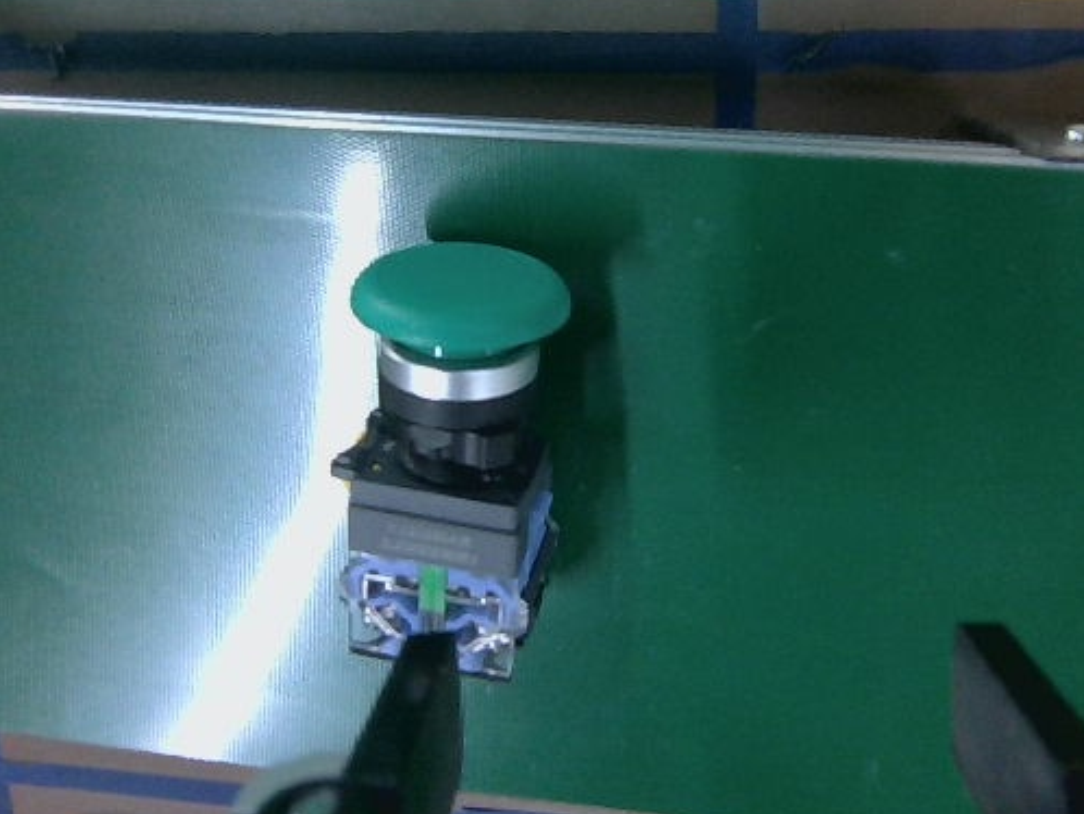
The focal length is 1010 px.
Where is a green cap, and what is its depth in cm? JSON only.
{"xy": [445, 301], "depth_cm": 17.2}
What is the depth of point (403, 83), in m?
0.259
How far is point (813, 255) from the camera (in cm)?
18.6
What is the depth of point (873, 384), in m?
0.192
